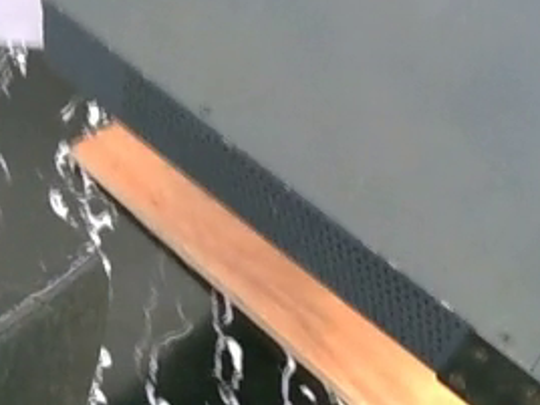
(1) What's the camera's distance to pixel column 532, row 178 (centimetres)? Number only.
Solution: 35.1
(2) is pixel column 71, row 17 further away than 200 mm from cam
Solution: Yes.
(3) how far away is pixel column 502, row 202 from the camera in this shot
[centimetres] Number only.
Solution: 33.8
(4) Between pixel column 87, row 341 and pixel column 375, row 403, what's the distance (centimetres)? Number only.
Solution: 49.1
